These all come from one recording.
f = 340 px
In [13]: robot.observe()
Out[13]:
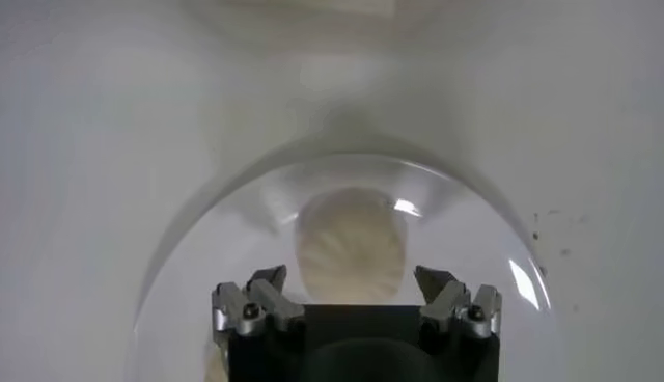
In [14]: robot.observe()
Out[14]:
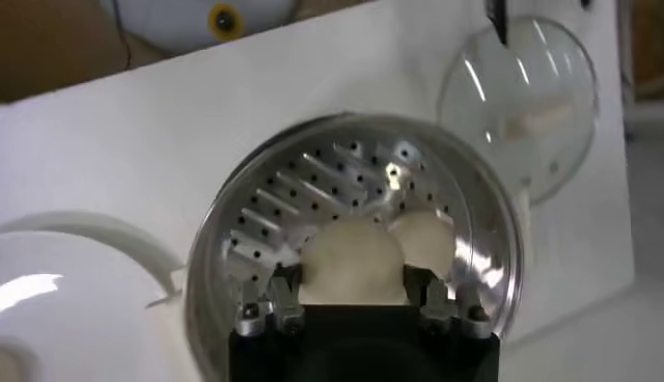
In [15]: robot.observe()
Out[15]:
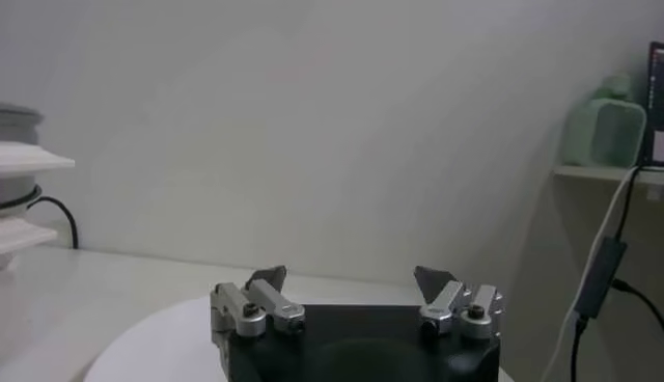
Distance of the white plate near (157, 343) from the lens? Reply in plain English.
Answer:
The distance from the camera to the white plate near (157, 343) is 33.8 cm.
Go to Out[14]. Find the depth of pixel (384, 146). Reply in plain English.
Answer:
The estimated depth of pixel (384, 146) from the camera is 32.1 cm.
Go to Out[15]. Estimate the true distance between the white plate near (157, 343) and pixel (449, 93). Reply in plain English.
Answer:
Pixel (449, 93) lies at a distance from the white plate near (157, 343) of about 57.1 cm.
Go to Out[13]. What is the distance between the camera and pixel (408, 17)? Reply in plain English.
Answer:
Seen from the camera, pixel (408, 17) lies at a depth of 27.3 cm.
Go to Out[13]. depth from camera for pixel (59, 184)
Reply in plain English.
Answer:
The depth of pixel (59, 184) is 24.6 cm.
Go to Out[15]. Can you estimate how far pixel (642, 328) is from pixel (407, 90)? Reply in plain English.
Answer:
Taking depth into account, pixel (407, 90) and pixel (642, 328) are 72.5 cm apart.
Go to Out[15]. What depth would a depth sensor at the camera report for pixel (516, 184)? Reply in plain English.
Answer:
The depth of pixel (516, 184) is 65.3 cm.
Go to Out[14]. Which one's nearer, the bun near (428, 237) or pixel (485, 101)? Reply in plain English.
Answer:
From the camera's viewpoint, the closer of the bun near (428, 237) and pixel (485, 101) is the bun near (428, 237).
